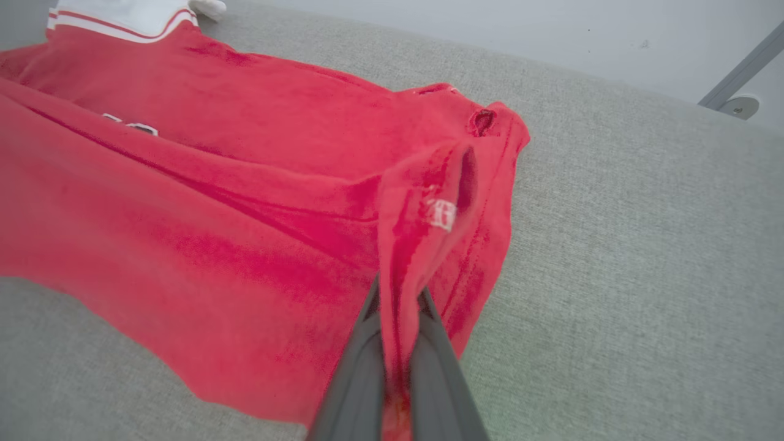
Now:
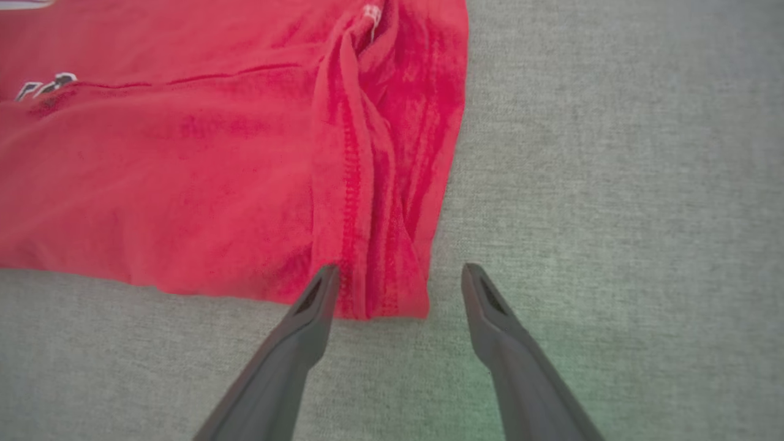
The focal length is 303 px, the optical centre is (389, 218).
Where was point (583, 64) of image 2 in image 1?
[590, 284]
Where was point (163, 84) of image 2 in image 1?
[243, 182]
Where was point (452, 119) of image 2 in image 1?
[478, 306]
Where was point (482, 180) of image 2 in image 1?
[487, 365]
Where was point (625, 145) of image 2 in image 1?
[606, 370]
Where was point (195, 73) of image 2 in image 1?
[275, 185]
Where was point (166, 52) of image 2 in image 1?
[252, 148]
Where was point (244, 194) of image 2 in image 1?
[288, 317]
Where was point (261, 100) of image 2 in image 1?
[326, 232]
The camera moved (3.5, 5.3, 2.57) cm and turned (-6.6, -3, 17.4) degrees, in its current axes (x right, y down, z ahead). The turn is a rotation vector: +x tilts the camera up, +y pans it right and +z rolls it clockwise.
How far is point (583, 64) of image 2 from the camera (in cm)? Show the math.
In image 1: (590, 284)
Lens distortion: small
Corrected for the turn = (590, 284) rotated by (6.6, 3, -17.4) degrees = (618, 183)
Disparity in y = 183 − 64 = 119 px
Pixels from centre = 183 − 218 = -35 px
Depth = (focal length × move down − pixels from centre × move ahead) / disparity = (303 × 5.3 − (-35) × 2.57) / 119 = (1605.9 − (-89.95)) / 119 = 1695.85 / 119 = 14.3 cm
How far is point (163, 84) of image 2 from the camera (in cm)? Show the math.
In image 1: (243, 182)
Lens distortion: small
Corrected for the turn = (243, 182) rotated by (6.6, 3, -17.4) degrees = (251, 191)
Disparity in y = 191 − 84 = 107 px
Pixels from centre = 191 − 218 = -27 px
Depth = (focal length × move down − pixels from centre × move ahead) / disparity = (303 × 5.3 − (-27) × 2.57) / 107 = (1605.9 − (-69.39)) / 107 = 1675.29 / 107 = 15.7 cm
